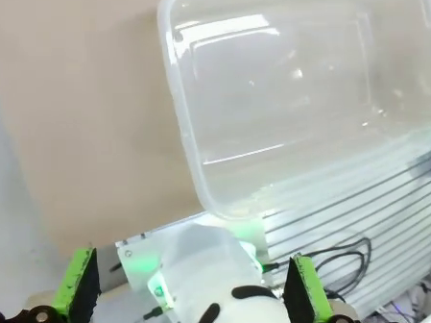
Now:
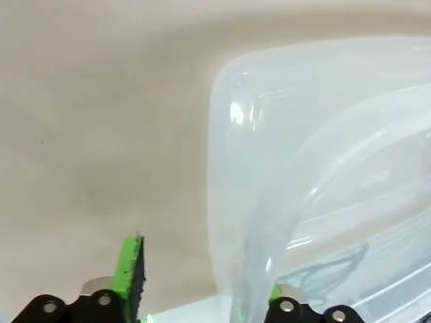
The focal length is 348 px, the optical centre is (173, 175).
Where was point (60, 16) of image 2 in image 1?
[92, 15]
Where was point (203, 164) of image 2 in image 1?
[168, 89]
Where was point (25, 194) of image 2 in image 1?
[71, 108]
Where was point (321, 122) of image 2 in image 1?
[231, 59]
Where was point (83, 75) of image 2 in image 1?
[102, 40]
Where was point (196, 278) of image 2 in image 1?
[183, 188]
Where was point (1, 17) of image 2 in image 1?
[66, 15]
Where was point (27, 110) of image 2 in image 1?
[76, 58]
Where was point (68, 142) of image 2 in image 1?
[95, 75]
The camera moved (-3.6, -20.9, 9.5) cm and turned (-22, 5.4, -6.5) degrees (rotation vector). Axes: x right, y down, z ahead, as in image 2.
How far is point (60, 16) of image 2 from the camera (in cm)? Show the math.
In image 1: (92, 15)
Lens distortion: too large to triangulate
Depth by eye ≈ 13.1 cm
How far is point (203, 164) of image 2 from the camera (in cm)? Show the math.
In image 1: (168, 89)
Lens distortion: small
With the camera's turn undone = (168, 89) rotated by (22, -5.4, 6.5) degrees = (151, -80)
Parallax in y = -80 - 164 = -244 px
Pixels from centre = -80 - 175 = -255 px
Depth = (focal length × move down - pixels from centre × move ahead) / parallax = (348 × (-20.9) - (-255) × 9.5) / (-244) = (-7273.2 - (-2422.5)) / (-244) = -4850.7 / (-244) = 19.9 cm
